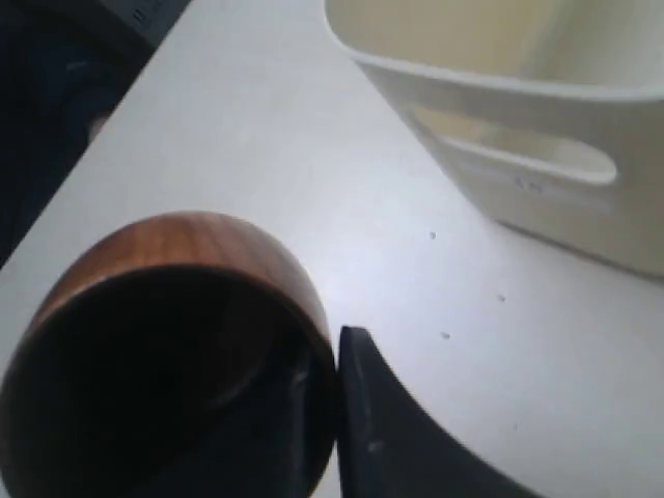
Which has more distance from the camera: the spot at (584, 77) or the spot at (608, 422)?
spot at (584, 77)

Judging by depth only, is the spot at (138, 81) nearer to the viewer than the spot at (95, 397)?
No.

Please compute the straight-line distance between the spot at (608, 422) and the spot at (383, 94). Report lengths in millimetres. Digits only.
170

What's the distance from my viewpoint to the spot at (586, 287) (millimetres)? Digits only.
248

